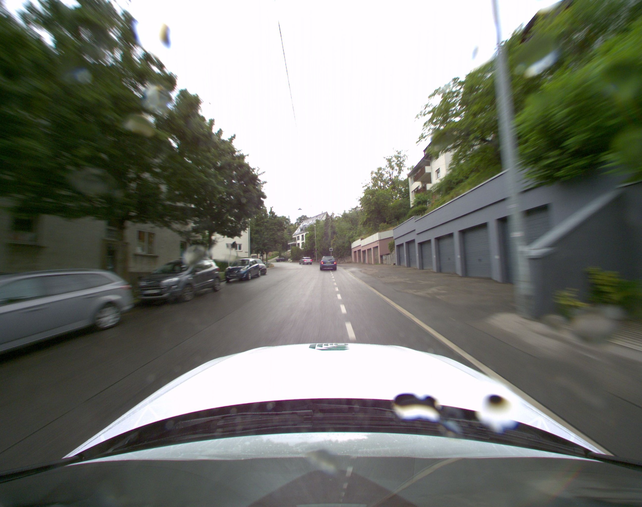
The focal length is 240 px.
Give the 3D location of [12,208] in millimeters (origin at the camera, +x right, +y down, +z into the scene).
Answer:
(-9729, -1330, 7460)

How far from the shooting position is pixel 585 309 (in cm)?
507

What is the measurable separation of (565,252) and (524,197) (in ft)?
14.4

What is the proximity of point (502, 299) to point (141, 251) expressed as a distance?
61.9 feet

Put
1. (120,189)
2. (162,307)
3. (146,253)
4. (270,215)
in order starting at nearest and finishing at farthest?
(162,307) < (120,189) < (146,253) < (270,215)

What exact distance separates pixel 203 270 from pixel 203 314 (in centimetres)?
475

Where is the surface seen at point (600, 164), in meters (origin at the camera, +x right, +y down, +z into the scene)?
(7.29, -2.29, 6.36)

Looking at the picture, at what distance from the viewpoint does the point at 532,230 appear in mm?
8892

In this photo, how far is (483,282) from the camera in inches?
388

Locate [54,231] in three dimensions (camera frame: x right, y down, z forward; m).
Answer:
(-11.67, -0.87, 10.33)

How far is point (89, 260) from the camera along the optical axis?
11822 mm

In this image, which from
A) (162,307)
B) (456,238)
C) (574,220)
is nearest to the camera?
(574,220)

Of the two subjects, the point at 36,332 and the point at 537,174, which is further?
the point at 537,174

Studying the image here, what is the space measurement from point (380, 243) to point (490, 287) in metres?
23.8

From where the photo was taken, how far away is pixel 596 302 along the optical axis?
5.11 meters

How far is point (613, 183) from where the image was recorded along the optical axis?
6.10m

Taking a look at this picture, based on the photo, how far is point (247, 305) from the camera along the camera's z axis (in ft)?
23.6

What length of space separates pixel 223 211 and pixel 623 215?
18144 mm

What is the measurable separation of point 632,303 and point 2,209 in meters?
16.6

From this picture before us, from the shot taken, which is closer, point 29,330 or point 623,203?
point 29,330

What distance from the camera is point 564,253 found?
5.39m

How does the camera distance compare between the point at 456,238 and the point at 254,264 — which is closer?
the point at 456,238

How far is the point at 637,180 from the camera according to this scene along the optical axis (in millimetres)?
5327
